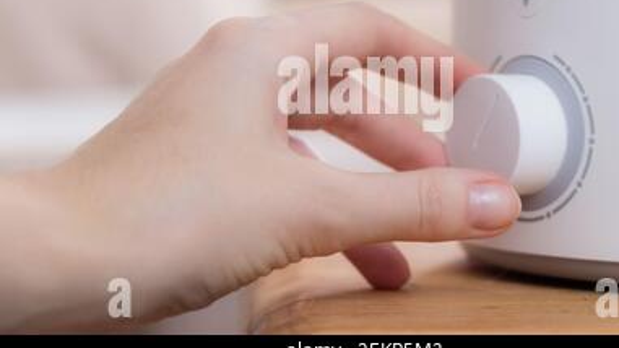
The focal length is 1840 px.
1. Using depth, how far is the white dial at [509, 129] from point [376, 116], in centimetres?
about 7.5 cm
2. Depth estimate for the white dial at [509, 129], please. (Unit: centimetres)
about 52.7 cm
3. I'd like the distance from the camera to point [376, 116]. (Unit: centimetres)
about 59.1 cm
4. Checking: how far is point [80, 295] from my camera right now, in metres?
about 0.475 m
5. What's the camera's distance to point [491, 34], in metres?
about 0.563 m
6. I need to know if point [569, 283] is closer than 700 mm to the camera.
yes
